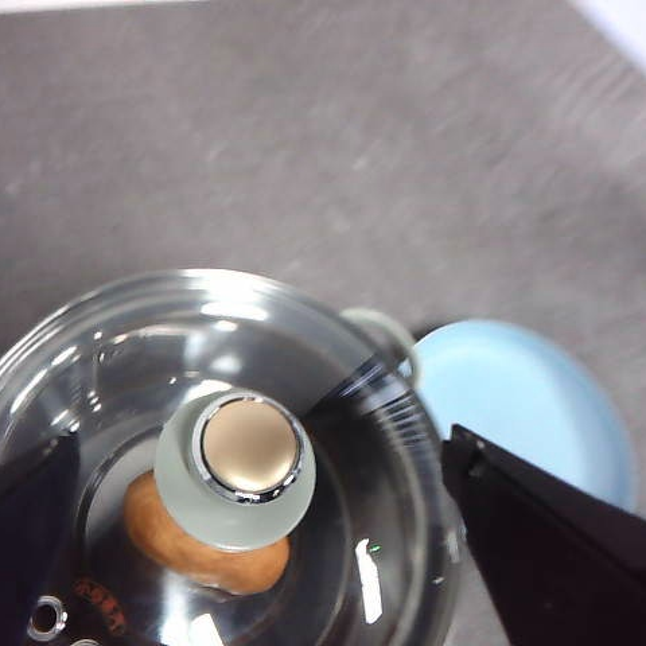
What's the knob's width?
about 6.7 cm
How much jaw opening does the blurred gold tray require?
no blurred gold tray visible
